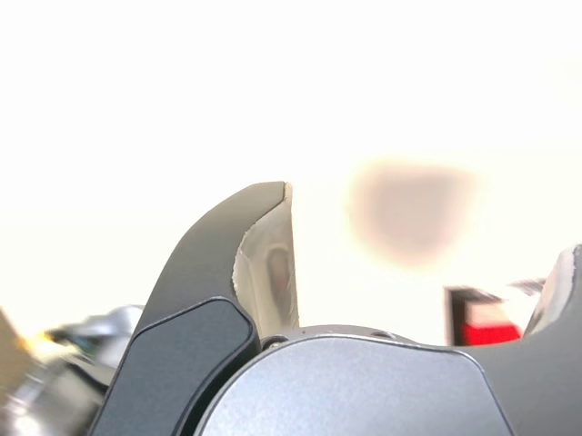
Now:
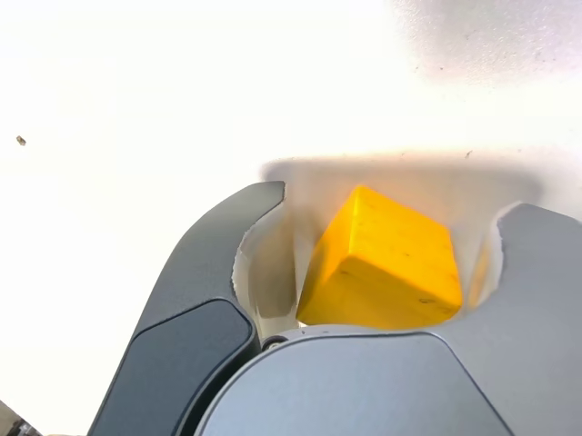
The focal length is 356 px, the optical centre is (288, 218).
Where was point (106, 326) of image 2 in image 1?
[104, 97]
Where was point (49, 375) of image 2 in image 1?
[40, 210]
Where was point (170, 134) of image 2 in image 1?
out of view
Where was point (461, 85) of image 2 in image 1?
out of view
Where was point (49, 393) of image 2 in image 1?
[36, 246]
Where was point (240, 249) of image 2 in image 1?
moved
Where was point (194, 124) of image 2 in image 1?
out of view
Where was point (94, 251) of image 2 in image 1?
out of view
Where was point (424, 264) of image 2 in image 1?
out of view
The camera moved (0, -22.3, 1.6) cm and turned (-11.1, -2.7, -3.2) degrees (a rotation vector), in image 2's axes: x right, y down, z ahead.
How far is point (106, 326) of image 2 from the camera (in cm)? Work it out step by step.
Match in image 1: (104, 97)
Lens distortion: small
Corrected for the turn = (104, 97) rotated by (11.1, 2.7, 3.2) degrees = (118, 7)
Disparity in y = 7 - 326 = -319 px
Pixels from centre = 7 - 218 = -211 px
Depth = (focal length * move down - pixels from centre * move ahead) / disparity = (356 * (-22.3) - (-211) * 1.6) / (-319) = (-7938.8 - (-337.6)) / (-319) = -7601.2 / (-319) = 23.8 cm
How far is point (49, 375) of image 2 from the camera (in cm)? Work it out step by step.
Match in image 1: (40, 210)
Lens distortion: small
Corrected for the turn = (40, 210) rotated by (11.1, 2.7, 3.2) degrees = (61, 128)
Disparity in y = 128 - 375 = -247 px
Pixels from centre = 128 - 218 = -90 px
Depth = (focal length * move down - pixels from centre * move ahead) / disparity = (356 * (-22.3) - (-90) * 1.6) / (-247) = (-7938.8 - (-144)) / (-247) = -7794.8 / (-247) = 31.6 cm
